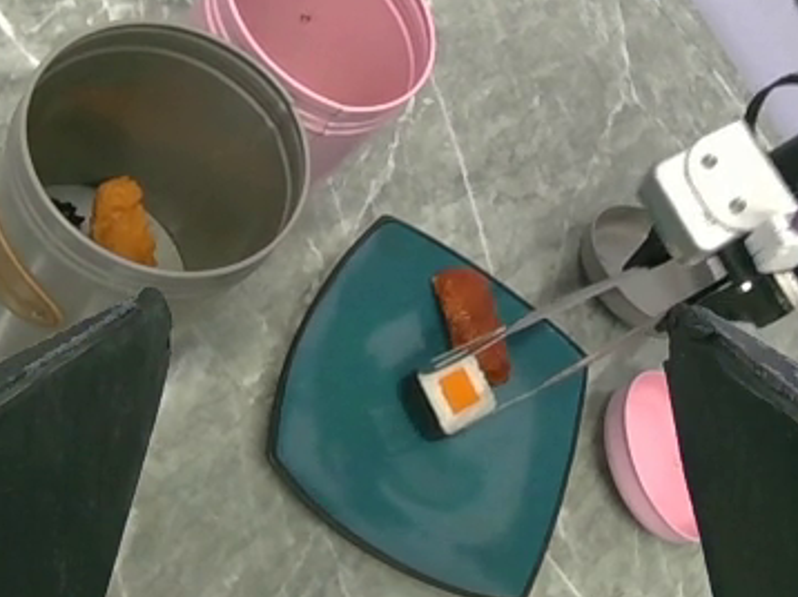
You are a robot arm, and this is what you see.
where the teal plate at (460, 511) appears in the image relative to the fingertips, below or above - Below.
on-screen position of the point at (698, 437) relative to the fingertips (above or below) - Below.
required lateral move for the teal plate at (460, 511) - Right.
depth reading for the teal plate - 0.479m.
